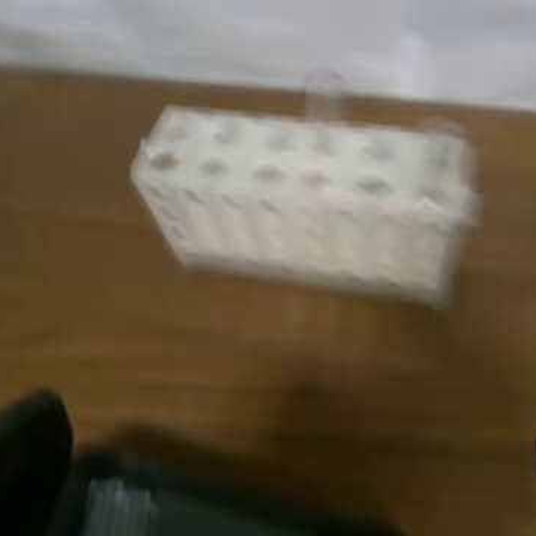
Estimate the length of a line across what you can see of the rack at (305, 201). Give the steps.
Actual size ≈ 10.7 cm
Opposite edges: (289, 279), (315, 119)
Size in pixels = √((315 - 289)² + (279 - 119)²) = 162 px
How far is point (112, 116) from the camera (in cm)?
45.9
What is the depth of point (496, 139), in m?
0.405
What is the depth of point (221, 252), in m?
0.334
